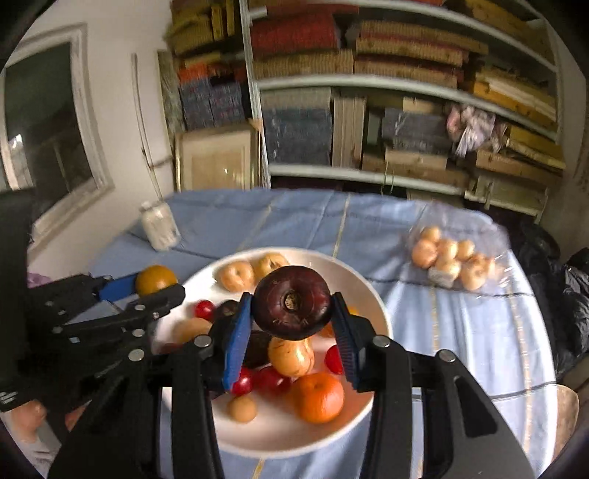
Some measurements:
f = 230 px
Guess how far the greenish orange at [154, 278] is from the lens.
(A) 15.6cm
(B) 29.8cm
A
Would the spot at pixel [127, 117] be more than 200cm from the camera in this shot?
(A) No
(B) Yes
A
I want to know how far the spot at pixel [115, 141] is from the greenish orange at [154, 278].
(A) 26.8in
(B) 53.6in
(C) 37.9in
B
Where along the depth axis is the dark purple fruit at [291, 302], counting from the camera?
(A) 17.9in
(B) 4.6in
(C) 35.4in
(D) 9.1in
B
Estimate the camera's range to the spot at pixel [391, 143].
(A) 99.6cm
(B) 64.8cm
A
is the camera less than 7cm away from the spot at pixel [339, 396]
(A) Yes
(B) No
B
